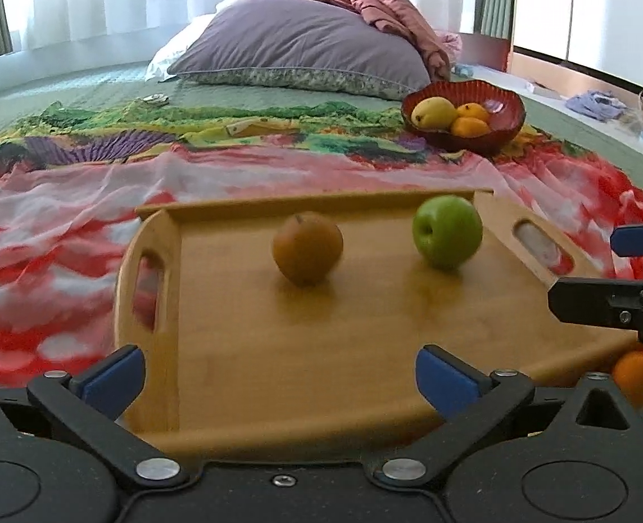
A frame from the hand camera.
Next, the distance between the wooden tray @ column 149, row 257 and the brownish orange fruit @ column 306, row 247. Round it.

Approximately 0.12 metres.

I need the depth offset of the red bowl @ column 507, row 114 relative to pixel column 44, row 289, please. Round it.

Approximately 0.38 metres.

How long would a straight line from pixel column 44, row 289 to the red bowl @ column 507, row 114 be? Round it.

Approximately 0.70 metres.

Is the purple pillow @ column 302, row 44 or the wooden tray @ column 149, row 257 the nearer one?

The wooden tray.

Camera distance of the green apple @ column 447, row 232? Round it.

Approximately 0.32 metres.

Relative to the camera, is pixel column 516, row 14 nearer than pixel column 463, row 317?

Nope.

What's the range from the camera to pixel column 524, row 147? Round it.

Approximately 0.61 metres.

